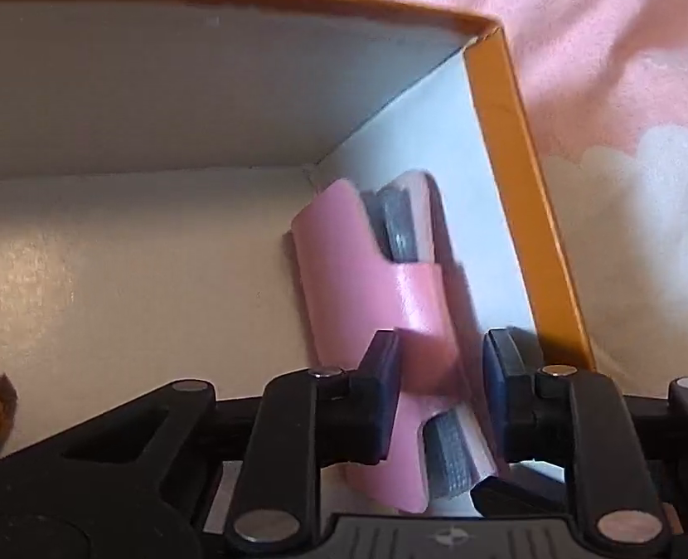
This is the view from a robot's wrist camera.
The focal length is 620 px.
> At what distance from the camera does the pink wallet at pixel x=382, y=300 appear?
roughly 156 mm
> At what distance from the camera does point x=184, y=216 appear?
roughly 210 mm
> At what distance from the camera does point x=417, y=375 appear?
roughly 149 mm
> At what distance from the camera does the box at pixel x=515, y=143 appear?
roughly 143 mm
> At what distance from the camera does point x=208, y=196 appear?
roughly 215 mm
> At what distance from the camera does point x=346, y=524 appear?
roughly 68 mm
